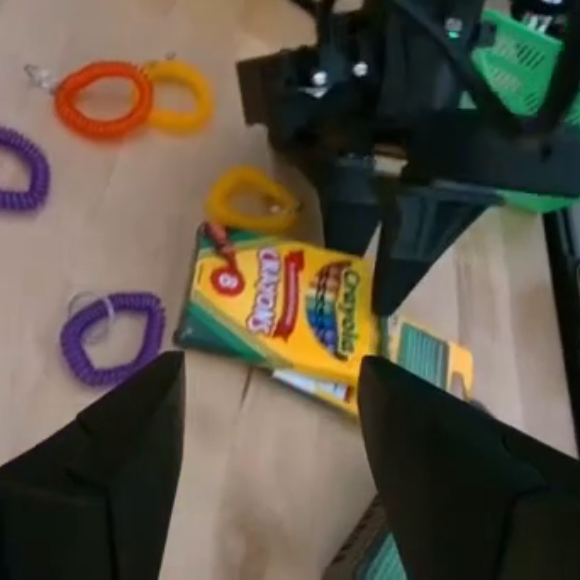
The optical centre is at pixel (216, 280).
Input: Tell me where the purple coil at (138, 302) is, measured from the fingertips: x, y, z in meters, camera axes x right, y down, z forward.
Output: (-0.049, -0.008, 0.162)
